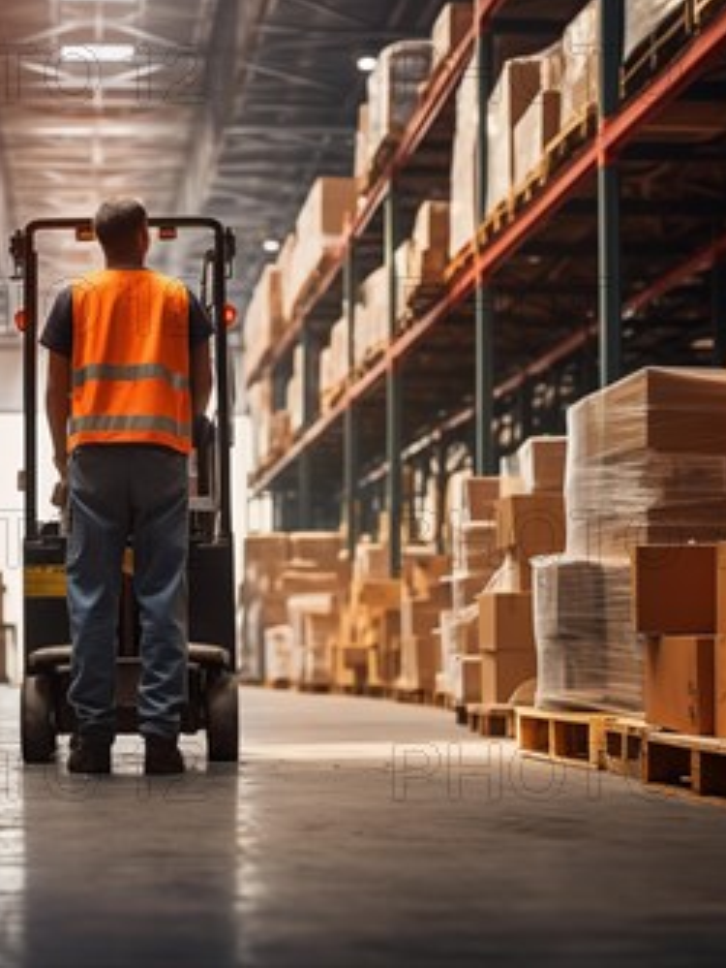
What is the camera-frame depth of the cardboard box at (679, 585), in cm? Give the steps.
Edge pixels: (674, 544), (674, 635)
Physical size parallel to the image plane ≈ 28.9 cm
Apparent size = 635 - 544 = 91 px
Focal length ≈ 2150 px
Depth = focal length * physical size / apparent size = 2150 * 28.9 / 91 = 682.8 cm
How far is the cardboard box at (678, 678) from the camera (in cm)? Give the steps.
Edge pixels: (678, 635), (679, 733)
Physical size parallel to the image plane ≈ 30.3 cm
Apparent size = sqrt((679 - 678)^2 + (733 - 635)^2) = 98 px
Depth = focal length * physical size / apparent size = 2150 * 30.3 / 98 = 664.7 cm
